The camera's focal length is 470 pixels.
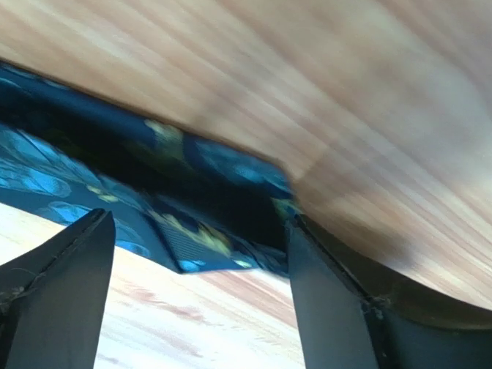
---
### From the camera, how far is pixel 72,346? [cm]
Seen from the camera, pixel 72,346 lies at a depth of 10.4 centimetres.

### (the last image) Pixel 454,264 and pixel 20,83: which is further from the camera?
Depth comparison of pixel 454,264 and pixel 20,83: the farther is pixel 454,264.

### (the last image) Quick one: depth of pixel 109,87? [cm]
The range from the camera to pixel 109,87 is 13.0 centimetres.

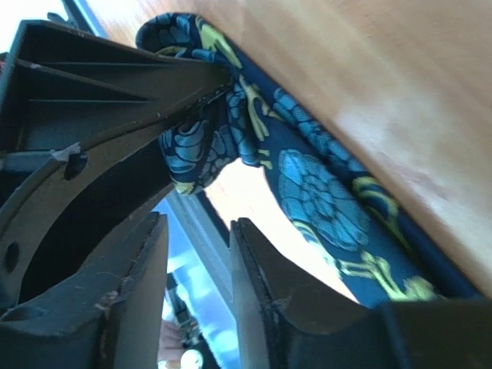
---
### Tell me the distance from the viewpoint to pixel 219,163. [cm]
The depth of pixel 219,163 is 18.7 centimetres.

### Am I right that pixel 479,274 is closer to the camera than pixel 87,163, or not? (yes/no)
Yes

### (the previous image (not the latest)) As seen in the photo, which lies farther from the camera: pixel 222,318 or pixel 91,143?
Between pixel 222,318 and pixel 91,143, the greater distance from the camera belongs to pixel 222,318.

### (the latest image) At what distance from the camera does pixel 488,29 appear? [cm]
From the lens, pixel 488,29 is about 8.4 centimetres away.

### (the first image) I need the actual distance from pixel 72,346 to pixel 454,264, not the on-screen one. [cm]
The segment joining pixel 72,346 and pixel 454,264 has a length of 13.6 centimetres.

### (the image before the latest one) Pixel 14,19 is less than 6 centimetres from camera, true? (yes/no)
No

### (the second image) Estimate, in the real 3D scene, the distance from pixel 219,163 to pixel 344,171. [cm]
The distance of pixel 219,163 from pixel 344,171 is about 5.8 centimetres.

